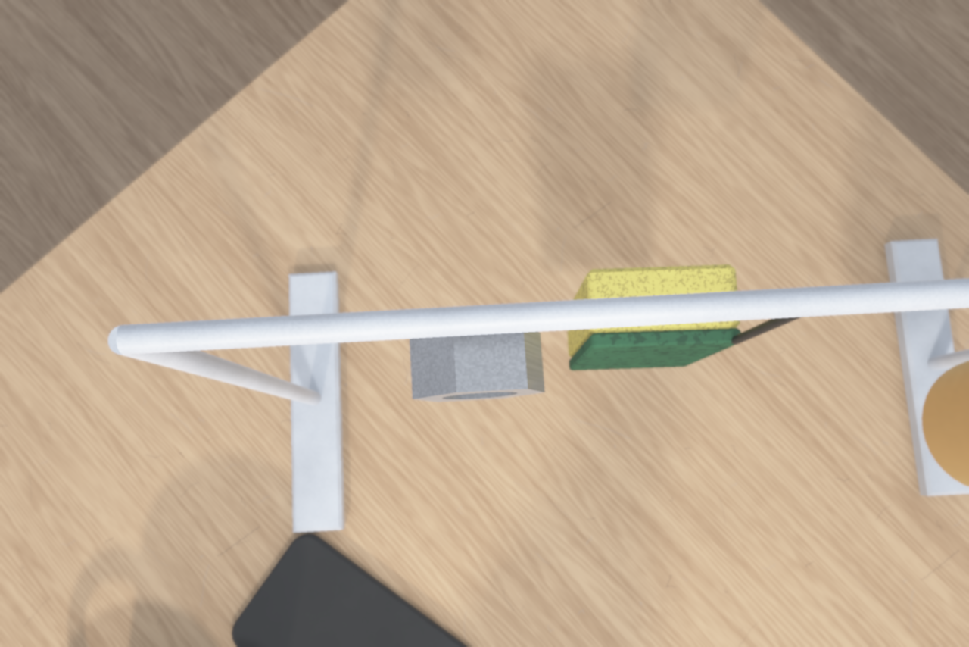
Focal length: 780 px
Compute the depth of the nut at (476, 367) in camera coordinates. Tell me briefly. Roughly 23.7 cm from the viewpoint.
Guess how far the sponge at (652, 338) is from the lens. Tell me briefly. 31.1 cm or so.
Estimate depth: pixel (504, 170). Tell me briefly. Pixel (504, 170) sits about 51.8 cm away.
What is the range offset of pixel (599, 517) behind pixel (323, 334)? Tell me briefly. Pixel (599, 517) sits 25.8 cm further back.
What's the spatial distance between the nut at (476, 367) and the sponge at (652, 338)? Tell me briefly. Close to 10.2 cm.
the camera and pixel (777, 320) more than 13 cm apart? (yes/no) Yes.
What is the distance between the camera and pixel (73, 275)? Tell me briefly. Estimated at 50.7 cm.
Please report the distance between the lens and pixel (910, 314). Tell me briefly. It's roughly 49.0 cm from the lens.
